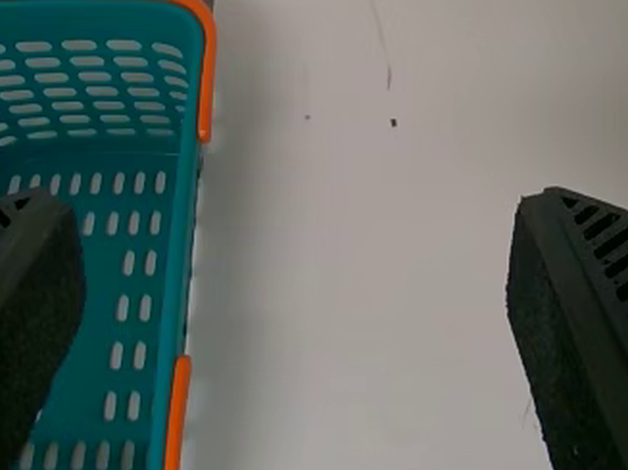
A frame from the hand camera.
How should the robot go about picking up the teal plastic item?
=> Grip it gently by the rim and lift it slowly so the plastic doesn't bend or tip.
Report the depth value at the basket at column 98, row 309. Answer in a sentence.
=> I'd estimate 59.6 centimeters.
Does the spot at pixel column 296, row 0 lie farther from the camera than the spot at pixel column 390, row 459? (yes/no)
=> Yes.
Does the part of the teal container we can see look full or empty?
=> Empty
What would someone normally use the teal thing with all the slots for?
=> Holding or carrying items
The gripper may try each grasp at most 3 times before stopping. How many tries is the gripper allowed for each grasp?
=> 3 tries
